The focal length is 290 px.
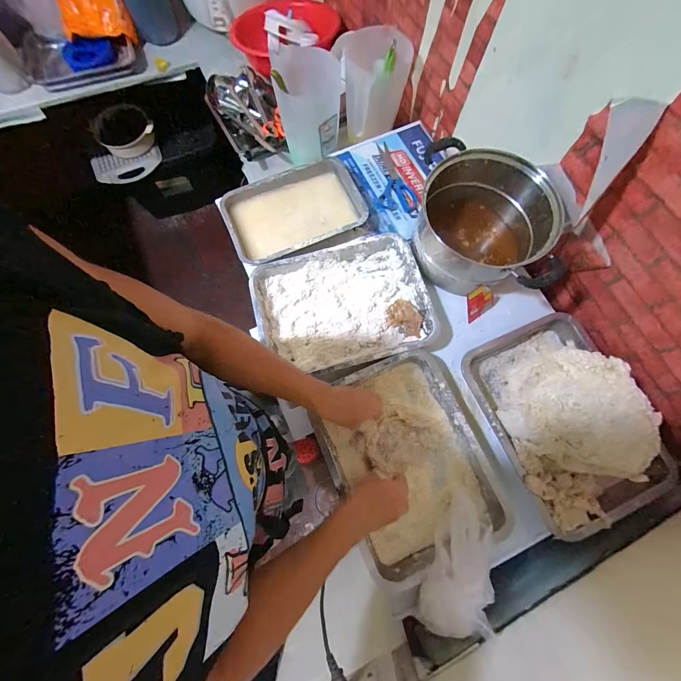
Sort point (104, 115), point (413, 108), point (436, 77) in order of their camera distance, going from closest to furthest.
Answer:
point (436, 77) < point (413, 108) < point (104, 115)

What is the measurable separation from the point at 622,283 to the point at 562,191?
0.204m

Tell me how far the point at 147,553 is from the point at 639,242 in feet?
2.467

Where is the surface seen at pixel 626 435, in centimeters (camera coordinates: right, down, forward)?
(39.1, 13.0, 40.1)

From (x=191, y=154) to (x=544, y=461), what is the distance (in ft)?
5.884

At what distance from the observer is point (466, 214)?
68.4 cm

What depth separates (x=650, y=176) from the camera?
442mm

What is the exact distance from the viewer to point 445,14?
2.235ft

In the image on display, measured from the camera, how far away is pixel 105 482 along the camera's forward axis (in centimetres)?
19.1

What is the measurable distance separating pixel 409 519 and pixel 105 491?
49.3 cm

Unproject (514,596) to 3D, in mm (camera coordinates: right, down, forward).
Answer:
(278, 409, 468)

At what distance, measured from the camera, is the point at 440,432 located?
1.831ft

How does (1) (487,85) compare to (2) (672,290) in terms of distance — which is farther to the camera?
(1) (487,85)

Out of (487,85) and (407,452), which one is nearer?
(407,452)

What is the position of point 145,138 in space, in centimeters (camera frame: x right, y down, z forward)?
(-86.3, -89.4, 129.8)

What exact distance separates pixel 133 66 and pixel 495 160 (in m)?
1.288

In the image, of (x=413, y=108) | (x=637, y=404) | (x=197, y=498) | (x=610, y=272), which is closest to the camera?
(x=197, y=498)

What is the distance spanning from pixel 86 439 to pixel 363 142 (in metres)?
0.862

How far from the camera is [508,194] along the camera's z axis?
60.5 cm

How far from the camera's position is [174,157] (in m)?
1.410

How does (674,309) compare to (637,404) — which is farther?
(674,309)

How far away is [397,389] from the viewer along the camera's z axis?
1.934ft

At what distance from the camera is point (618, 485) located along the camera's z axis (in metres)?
0.507
